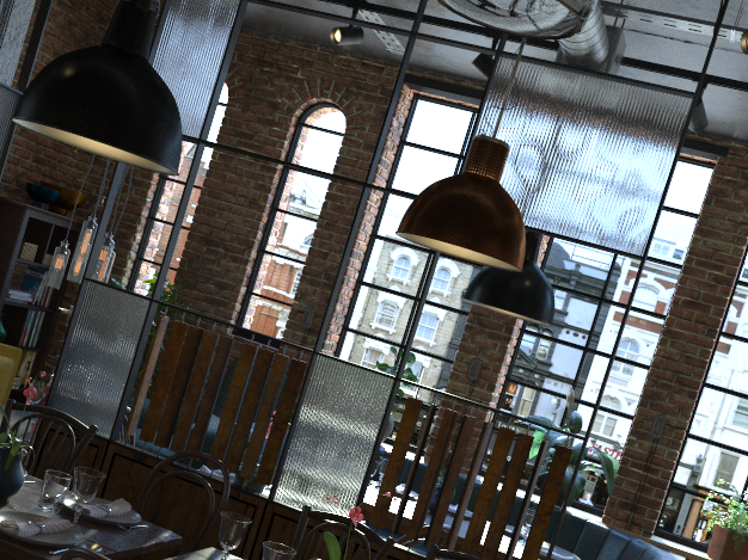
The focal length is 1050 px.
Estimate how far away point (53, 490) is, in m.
3.30
